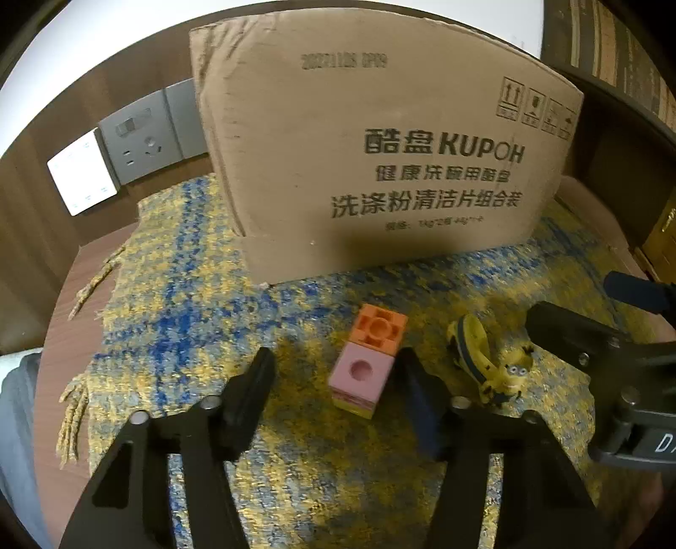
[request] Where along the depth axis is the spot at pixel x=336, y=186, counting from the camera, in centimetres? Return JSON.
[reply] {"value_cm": 11.6}
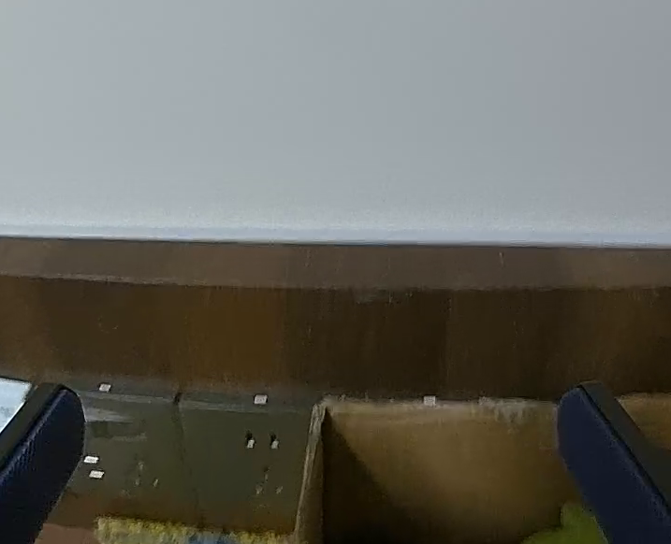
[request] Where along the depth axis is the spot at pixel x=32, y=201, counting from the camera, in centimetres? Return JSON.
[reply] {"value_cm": 28.0}
